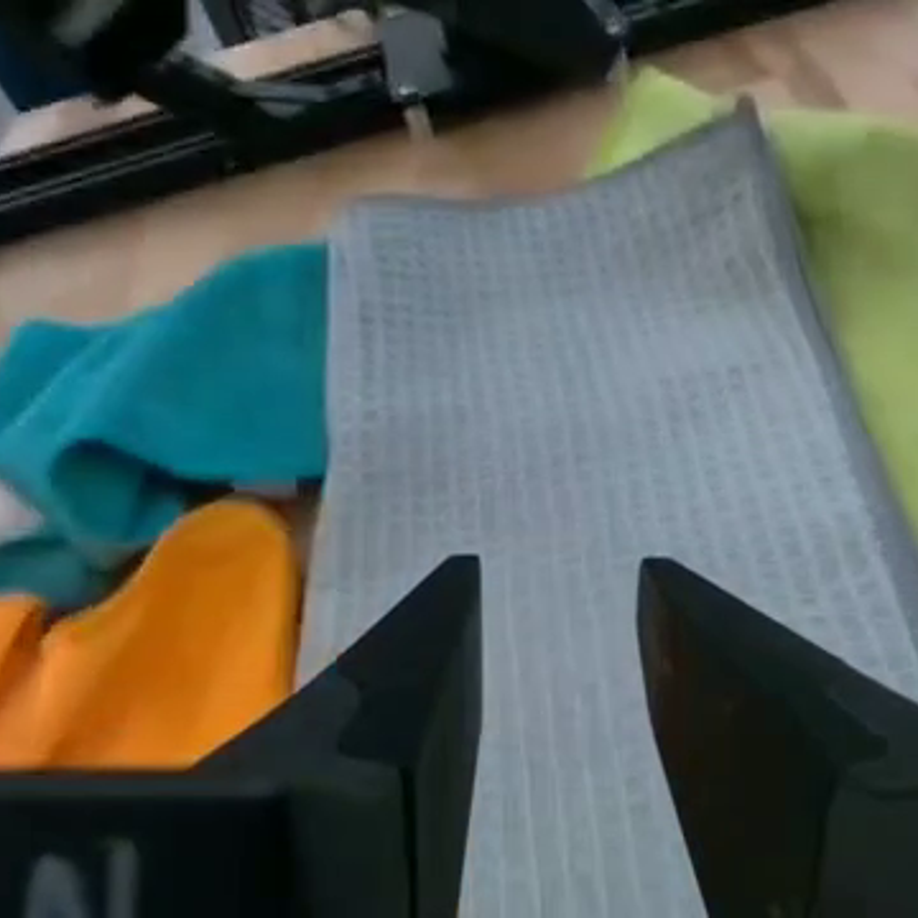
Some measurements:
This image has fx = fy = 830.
Operator: Moving sideways at a steady speed, the teal towel at (146, 409) would exit the picture quickest by heading which way, left or right?
1: right 2: left
Robot: 2
Operator: To drop the teal towel at (146, 409) out of the shot soonest, which way should the camera pan, right or left?
1: right 2: left
Robot: 1
